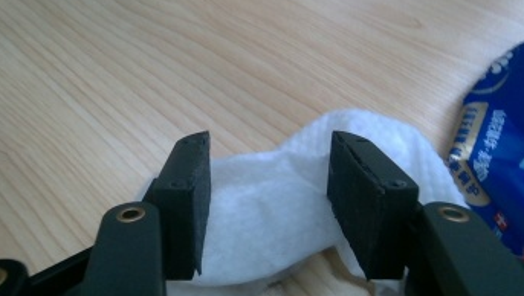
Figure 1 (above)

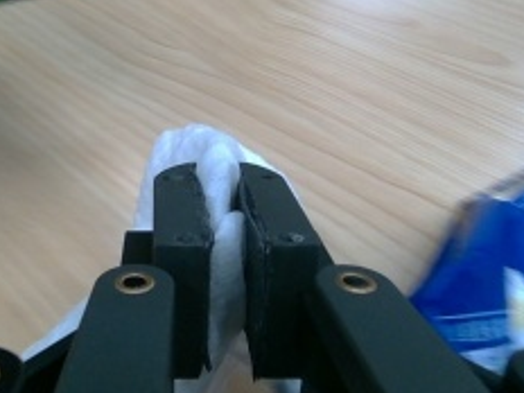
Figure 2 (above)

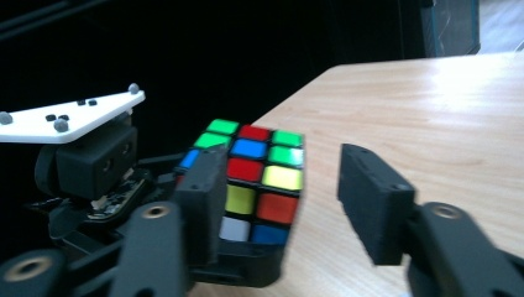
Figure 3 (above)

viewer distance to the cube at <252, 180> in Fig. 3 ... 0.122 m.
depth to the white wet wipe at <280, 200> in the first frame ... 0.096 m.
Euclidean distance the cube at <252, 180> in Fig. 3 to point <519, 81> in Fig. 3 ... 0.379 m.
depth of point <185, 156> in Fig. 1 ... 0.083 m.
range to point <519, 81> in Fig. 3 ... 0.318 m.
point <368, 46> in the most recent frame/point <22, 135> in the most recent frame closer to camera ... Point <22, 135> in the most recent frame.
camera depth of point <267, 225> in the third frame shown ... 0.125 m.
